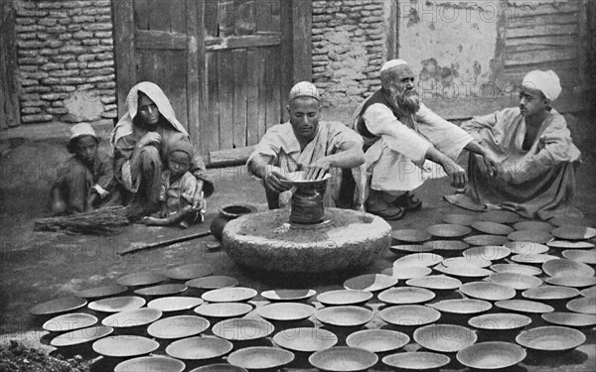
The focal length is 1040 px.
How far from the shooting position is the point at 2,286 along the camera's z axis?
7.70m

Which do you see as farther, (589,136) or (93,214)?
(589,136)

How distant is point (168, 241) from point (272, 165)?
1094mm

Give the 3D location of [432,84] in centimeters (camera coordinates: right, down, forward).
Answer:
(156, -118, 1209)

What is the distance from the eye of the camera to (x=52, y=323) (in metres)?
6.68

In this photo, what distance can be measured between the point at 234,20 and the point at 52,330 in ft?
17.6

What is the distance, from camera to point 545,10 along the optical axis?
1233 cm

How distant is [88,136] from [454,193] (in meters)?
3.56

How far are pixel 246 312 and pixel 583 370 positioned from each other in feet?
7.06

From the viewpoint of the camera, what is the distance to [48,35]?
10.4 m

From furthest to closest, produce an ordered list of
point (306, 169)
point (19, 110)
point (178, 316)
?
point (19, 110)
point (306, 169)
point (178, 316)

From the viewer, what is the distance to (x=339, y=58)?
1170 centimetres

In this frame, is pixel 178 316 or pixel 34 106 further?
pixel 34 106

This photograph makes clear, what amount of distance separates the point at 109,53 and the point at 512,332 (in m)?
5.70

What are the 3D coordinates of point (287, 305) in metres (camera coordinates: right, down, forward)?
(-0.07, 0.79, 6.91)

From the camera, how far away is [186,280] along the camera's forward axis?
25.2 ft

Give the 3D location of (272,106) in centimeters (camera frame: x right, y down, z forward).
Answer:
(-28, -88, 1158)

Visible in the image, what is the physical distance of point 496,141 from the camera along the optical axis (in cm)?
973

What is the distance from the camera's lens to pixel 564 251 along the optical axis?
8047 millimetres

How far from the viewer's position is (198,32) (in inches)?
432

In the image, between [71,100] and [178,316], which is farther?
[71,100]

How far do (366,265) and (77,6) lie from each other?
4570 millimetres

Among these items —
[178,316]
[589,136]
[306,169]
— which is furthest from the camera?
[589,136]
